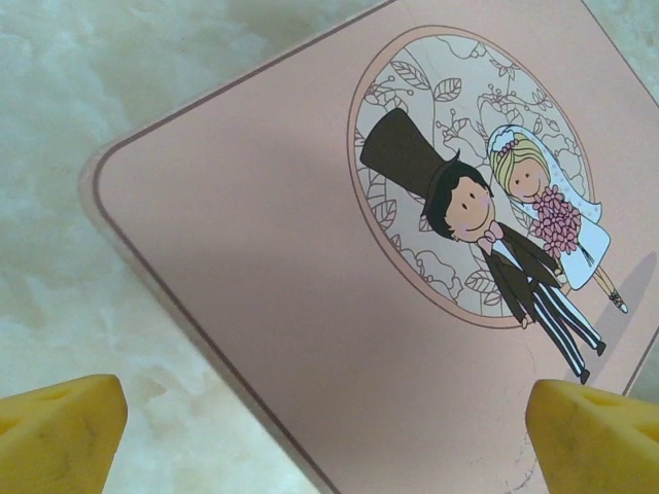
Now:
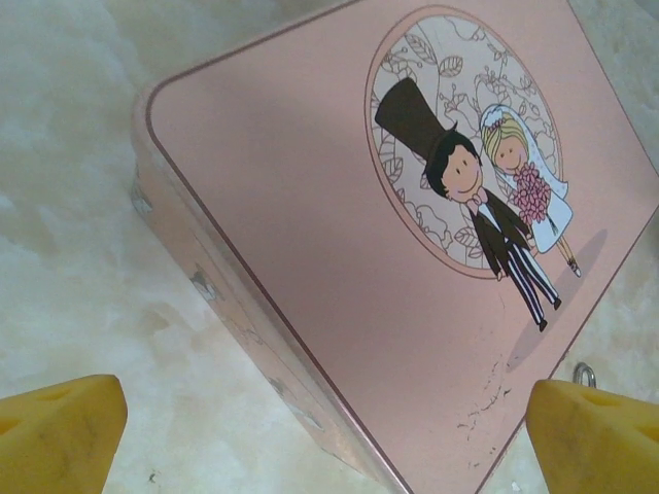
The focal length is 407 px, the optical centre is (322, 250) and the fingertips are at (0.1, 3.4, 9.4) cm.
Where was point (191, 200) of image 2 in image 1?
[145, 275]
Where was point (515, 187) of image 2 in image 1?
[536, 217]
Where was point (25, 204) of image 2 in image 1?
[11, 275]
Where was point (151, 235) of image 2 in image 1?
[145, 293]
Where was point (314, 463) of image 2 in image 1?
out of view
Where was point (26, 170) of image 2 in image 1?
[12, 240]
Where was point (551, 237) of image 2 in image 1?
[586, 269]
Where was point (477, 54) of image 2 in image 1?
[478, 72]
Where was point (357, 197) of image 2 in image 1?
[343, 250]
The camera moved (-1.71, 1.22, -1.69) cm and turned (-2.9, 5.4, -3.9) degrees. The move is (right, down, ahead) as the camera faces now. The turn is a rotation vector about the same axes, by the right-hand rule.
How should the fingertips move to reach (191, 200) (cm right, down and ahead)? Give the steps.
Same point in image 1: (145, 275)
Lens distortion: small
With the camera's turn undone = (145, 275) rotated by (2.9, -5.4, 3.9) degrees = (97, 241)
Shift in x = 97 - 191 = -94 px
Pixels from centre = 97 - 322 = -225 px
Depth = (focal length · move right - pixels from centre · move ahead) / shift = (407 · (-1.71) - (-225) · (-1.69)) / (-94) = (-695.97 - 380.25) / (-94) = -1076.22 / (-94) = 11.4 cm
Right of the camera = (x - centre x) · depth / focal length = (191 - 322) · 11.4 / 407 = -3.7 cm
Down from the camera = (y - centre y) · depth / focal length = (200 - 250) · 11.4 / 407 = -1.4 cm
From the fingertips = (right, down, depth) - fingertips = (-3.7, -1.4, 11.4) - (0.1, 3.4, 9.4) = (-3.8, -4.8, 2.0) cm
If I closed now, would that point be between the fingertips? no
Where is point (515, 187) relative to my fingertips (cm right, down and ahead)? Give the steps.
Same point in image 1: (536, 217)
Lens distortion: small
With the camera's turn undone = (536, 217) rotated by (2.9, -5.4, 3.9) degrees = (492, 211)
Shift in y = 211 - 187 = 24 px
Pixels from centre = 211 - 250 = -39 px
Depth = (focal length · move down - pixels from centre · move ahead) / shift = (407 · 1.22 - (-39) · (-1.69)) / 24 = (496.54 - 65.91) / 24 = 430.63 / 24 = 17.9 cm
Right of the camera = (x - centre x) · depth / focal length = (515 - 322) · 17.9 / 407 = 8.5 cm
Down from the camera = (y - centre y) · depth / focal length = (187 - 250) · 17.9 / 407 = -2.8 cm
From the fingertips = (right, down, depth) - fingertips = (8.5, -2.8, 17.9) - (0.1, 3.4, 9.4) = (8.4, -6.2, 8.5) cm
If I closed now, would that point be between the fingertips? no
